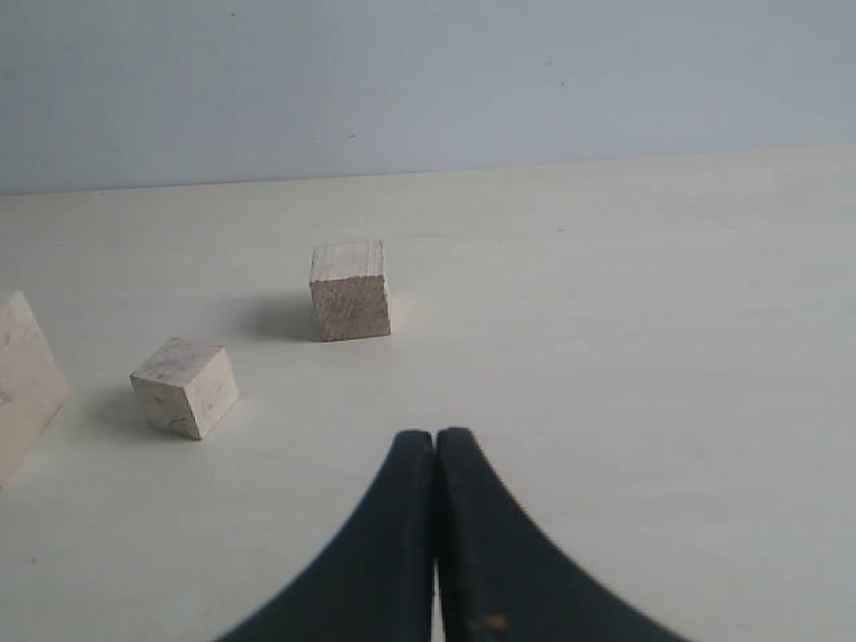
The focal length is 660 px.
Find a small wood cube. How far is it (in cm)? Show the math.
Location: (185, 387)
Edges: (149, 423), (225, 351)
Apparent size = √((225 − 149)² + (423 − 351)²) = 105 px
Real size ≈ 6.1 cm
Depth = focal length × real size ÷ apparent size = 660 × 6.1 ÷ 105 = 38.3 cm
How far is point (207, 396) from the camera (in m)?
0.381
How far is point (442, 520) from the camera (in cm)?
10.0
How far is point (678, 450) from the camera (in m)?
0.351
